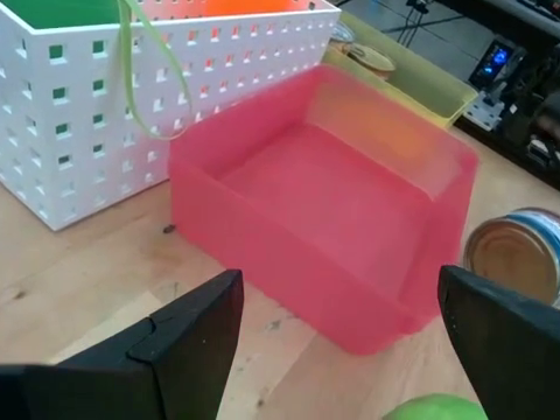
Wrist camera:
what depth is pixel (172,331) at ~2.7 inches
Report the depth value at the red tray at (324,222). ~12.6 inches
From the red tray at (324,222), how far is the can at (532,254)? ~6.3 inches
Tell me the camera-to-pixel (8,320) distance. ~7.6 inches
